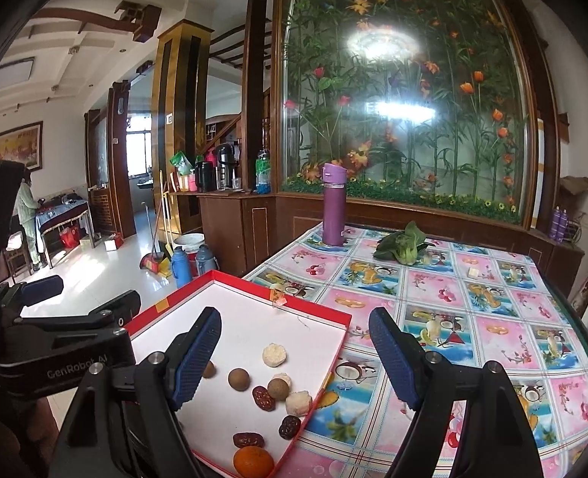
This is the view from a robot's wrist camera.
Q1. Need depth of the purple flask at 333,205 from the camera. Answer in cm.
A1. It's about 61.3 cm away.

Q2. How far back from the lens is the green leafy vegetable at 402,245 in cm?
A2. The green leafy vegetable at 402,245 sits about 49.5 cm away.

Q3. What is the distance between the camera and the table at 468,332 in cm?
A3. Depth: 28.0 cm.

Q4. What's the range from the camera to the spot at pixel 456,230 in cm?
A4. Somewhere near 115.6 cm.

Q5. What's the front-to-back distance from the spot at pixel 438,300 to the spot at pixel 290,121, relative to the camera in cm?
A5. That's about 110.5 cm.

